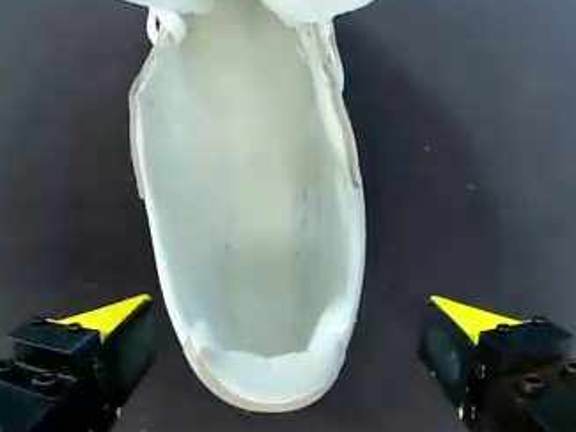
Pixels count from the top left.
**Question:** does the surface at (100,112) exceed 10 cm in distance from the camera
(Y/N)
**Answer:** Y.

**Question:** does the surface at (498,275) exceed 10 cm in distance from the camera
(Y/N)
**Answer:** Y.

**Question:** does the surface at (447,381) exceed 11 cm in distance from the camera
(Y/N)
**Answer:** N.

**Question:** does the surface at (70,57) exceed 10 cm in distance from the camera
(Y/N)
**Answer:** Y.

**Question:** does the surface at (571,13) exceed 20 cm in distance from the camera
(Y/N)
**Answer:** Y.

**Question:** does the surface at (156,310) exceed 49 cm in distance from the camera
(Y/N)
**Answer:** N.

